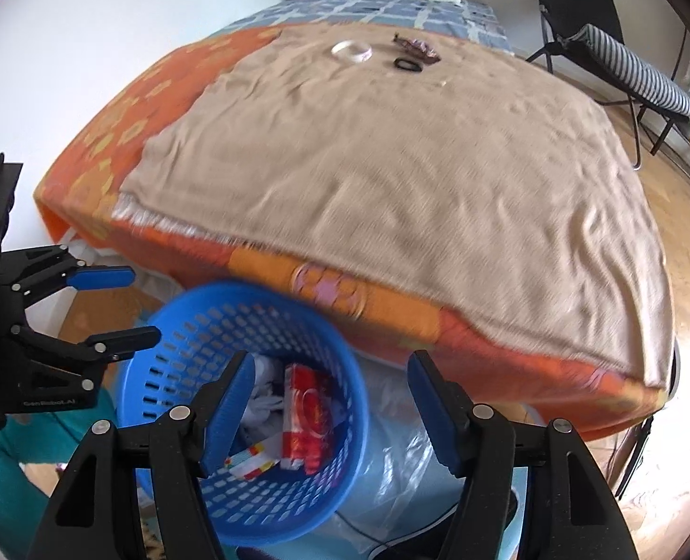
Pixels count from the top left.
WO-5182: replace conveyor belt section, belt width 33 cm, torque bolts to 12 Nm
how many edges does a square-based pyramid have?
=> Eight edges
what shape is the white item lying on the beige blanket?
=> It's a ring, round with an open middle.
I'd like to know how much farther the small dark wrapper located at (x=415, y=47) is than pixel (x=261, y=299) from where the camera is.
=> Looks like 47 millimetres.
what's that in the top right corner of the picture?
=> It's a black chair with a striped cushion or fabric on it.
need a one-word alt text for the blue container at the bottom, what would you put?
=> Basket
Estimate the true distance between pixel (x=522, y=82) and the small dark wrapper located at (x=415, y=47).
=> My estimate is 176 millimetres.
Tell which is farther away: the bed located at (x=385, y=193) or the red packet located at (x=309, y=410).
=> The red packet, I'd say.
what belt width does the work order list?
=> The work order lists a belt width of 33 cm.
Any idea how far the red packet located at (x=309, y=410) is from the bed located at (x=385, y=193)?
=> Approximately 310 millimetres.
